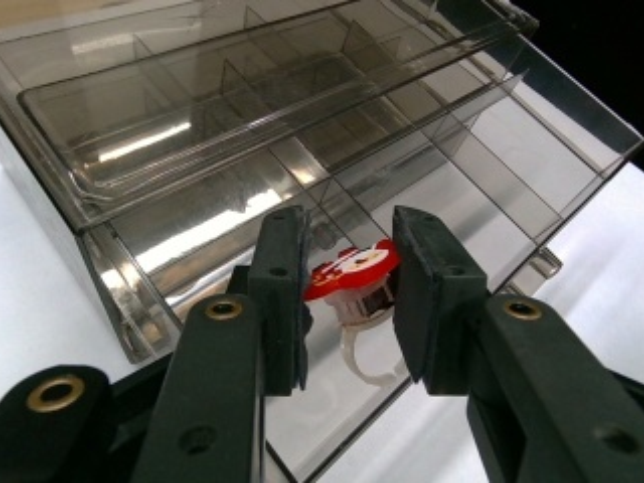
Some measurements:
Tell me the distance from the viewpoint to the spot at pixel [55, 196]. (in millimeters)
Somewhere near 107 millimeters.
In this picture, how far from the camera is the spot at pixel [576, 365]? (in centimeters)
About 6.0 centimeters.
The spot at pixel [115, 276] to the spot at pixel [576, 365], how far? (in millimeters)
I'd say 109 millimeters.
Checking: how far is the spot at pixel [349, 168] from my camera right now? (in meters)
Roughly 0.165 meters.
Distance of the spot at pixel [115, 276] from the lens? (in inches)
4.7 inches, roughly.
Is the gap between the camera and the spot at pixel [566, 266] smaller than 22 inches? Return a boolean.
true
